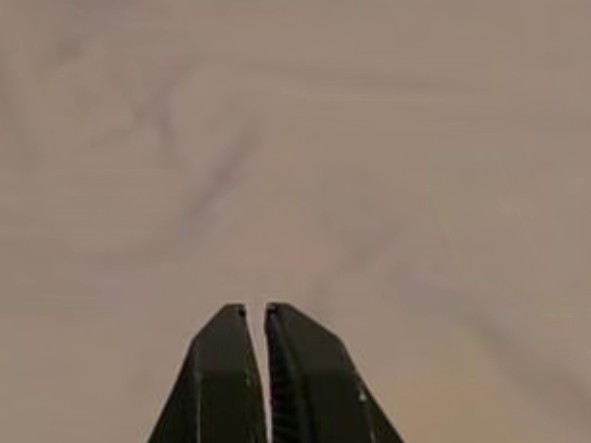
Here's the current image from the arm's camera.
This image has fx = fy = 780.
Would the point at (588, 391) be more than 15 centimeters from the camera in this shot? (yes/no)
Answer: yes
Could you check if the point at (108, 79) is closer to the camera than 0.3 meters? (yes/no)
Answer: no
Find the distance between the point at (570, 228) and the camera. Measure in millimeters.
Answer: About 411 millimeters from the camera.
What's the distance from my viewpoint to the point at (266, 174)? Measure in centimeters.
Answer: Estimated at 40.8 centimeters.
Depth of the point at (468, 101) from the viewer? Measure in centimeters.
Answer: The point at (468, 101) sits about 50.0 centimeters away.
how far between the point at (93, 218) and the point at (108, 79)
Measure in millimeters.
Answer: ~133 millimeters
